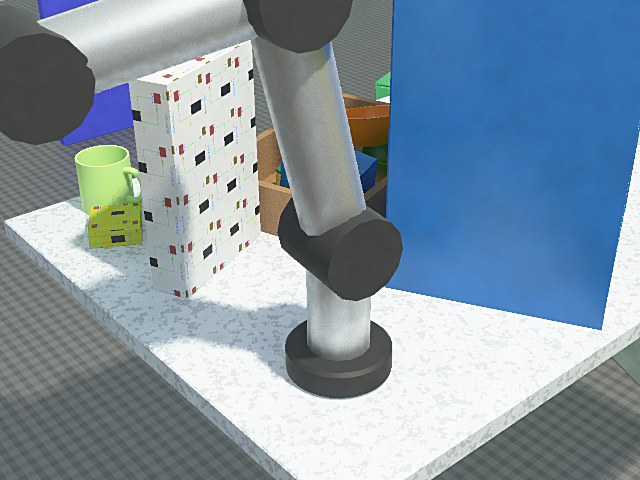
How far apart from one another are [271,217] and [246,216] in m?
0.05

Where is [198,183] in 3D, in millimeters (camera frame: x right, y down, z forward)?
(-151, -70, 1108)

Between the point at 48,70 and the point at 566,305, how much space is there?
2.195 feet

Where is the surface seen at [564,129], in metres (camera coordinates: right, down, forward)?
(0.269, -0.121, 0.979)

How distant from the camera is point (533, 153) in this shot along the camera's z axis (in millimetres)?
1005

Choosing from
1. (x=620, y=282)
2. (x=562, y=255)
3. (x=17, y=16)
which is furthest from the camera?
(x=620, y=282)

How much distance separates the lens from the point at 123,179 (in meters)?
1.33

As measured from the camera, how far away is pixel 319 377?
959mm

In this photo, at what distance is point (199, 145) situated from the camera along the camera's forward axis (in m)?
1.09

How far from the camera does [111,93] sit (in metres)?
3.62

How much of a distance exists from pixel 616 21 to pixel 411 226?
0.34 m

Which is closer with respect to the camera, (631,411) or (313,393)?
(313,393)

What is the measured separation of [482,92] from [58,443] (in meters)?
1.48

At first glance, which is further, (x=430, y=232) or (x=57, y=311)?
(x=57, y=311)

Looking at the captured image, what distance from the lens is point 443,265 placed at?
1118 mm

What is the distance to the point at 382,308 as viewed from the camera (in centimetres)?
112.4

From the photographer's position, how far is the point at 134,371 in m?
2.31
